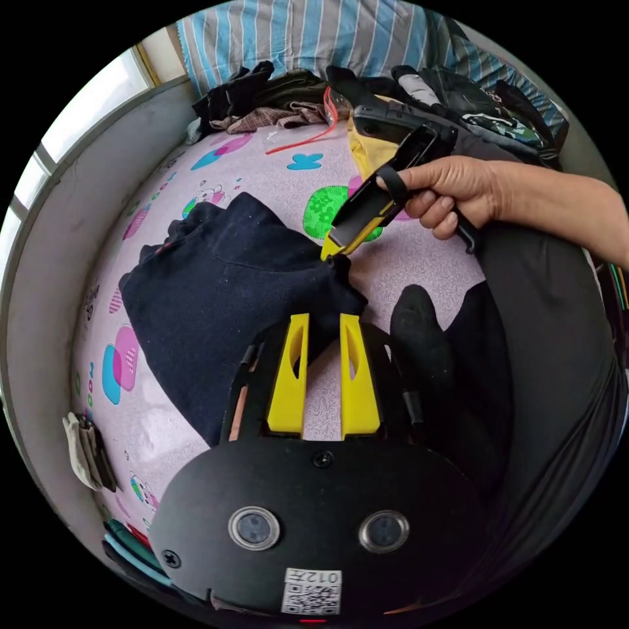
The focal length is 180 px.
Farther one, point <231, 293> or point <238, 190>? point <238, 190>
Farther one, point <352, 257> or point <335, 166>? point <335, 166>
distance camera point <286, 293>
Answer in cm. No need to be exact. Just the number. 20
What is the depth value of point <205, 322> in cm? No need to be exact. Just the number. 22
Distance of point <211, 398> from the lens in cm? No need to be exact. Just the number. 20
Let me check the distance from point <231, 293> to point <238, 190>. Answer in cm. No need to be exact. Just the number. 32
